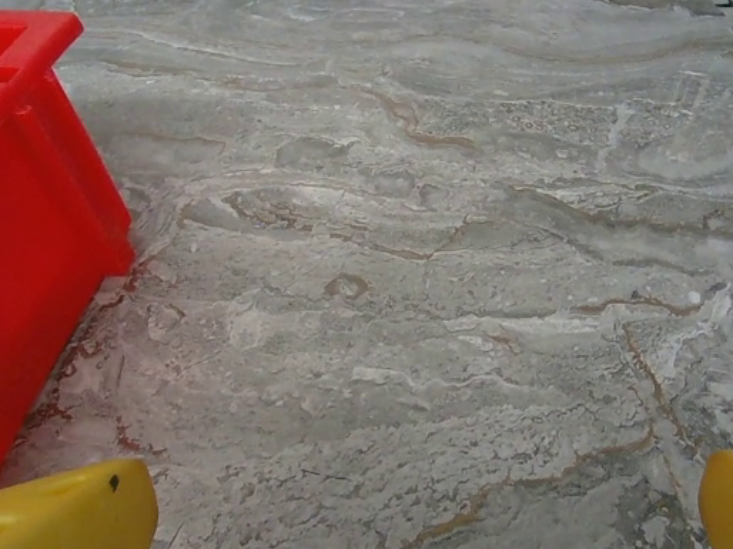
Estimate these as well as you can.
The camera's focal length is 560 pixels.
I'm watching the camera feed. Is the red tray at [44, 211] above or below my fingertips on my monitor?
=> Above.
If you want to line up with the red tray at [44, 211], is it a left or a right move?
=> Left.
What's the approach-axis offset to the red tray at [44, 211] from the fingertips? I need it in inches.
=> 2.9 in.
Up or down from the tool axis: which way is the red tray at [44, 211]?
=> Up.
